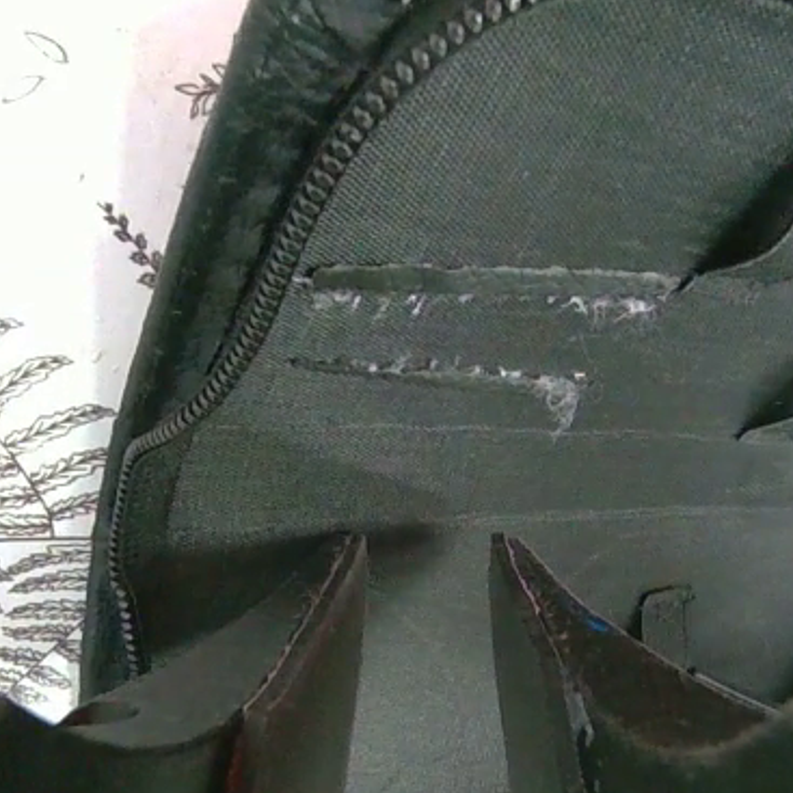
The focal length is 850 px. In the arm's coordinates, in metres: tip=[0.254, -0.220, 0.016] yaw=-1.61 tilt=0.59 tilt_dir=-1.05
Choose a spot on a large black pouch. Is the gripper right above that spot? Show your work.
Large black pouch: at (653, 251)
Where the gripper would land: (411, 535)
Gap right in the picture ≈ 0.031 m
Gap up in the picture ≈ 0.053 m
Picture right, in the arm's axes = (cos(yaw), sin(yaw)) = (cos(-1.61), sin(-1.61)) = (-0.039, -0.999)
Picture up, in the arm's axes = (-sin(yaw), cos(yaw)) = (0.999, -0.039)
Move = gap right × picture right + gap up × picture up = 0.031 × (-0.039, -0.999) + 0.053 × (0.999, -0.039) = (0.052, -0.033) m
Goal = tip + move = (0.254, -0.220) + (0.052, -0.033) = (0.306, -0.253) m
Length of the move = √(0.052² + (-0.033)²) = 0.062 m
Lined up (within 0.02 m)? 0.062 ≥ 0.02, so no
